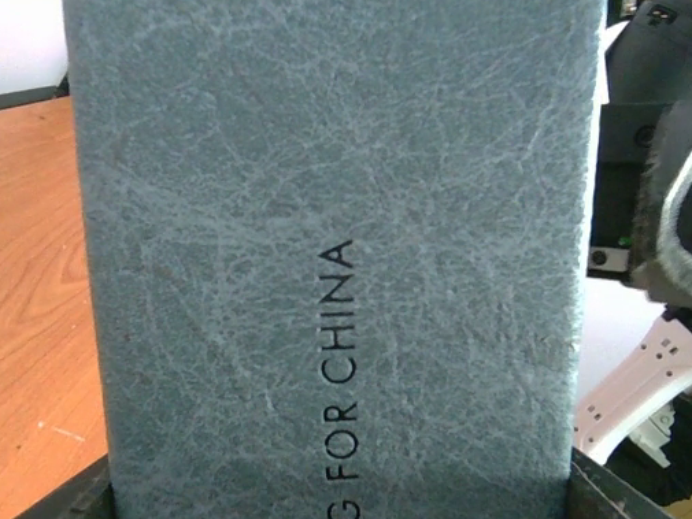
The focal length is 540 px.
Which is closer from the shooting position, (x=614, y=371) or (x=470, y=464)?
(x=470, y=464)

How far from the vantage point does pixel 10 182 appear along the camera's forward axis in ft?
1.679

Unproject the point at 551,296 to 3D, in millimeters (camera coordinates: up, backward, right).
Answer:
(-5, -67, 26)

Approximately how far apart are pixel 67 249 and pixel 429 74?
0.515 meters

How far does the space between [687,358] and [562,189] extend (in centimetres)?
53.5

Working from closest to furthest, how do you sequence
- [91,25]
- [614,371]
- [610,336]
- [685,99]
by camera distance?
[91,25], [685,99], [614,371], [610,336]

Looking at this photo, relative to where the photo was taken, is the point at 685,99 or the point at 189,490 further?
the point at 685,99

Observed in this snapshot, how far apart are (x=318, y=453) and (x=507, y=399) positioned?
0.085 ft

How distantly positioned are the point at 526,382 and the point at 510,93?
0.036m

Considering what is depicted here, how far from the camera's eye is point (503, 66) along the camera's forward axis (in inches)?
2.48

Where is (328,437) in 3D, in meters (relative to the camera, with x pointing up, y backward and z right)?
(-0.023, -0.070, -0.002)

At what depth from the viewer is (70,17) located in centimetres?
6.1

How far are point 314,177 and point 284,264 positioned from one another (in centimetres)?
1.1

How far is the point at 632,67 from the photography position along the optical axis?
0.249m

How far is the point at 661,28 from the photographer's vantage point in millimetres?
243

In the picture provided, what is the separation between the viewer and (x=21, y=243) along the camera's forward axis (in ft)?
1.525

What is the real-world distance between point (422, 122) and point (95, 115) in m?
0.039

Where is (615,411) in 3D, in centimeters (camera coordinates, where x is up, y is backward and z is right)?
(-15.9, -55.7, 28.2)

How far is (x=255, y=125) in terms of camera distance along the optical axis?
0.064 metres

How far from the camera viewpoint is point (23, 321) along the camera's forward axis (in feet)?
1.335

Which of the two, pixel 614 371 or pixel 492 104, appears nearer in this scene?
pixel 492 104

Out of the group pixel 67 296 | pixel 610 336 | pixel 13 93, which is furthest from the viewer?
pixel 610 336

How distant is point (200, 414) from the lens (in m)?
0.069
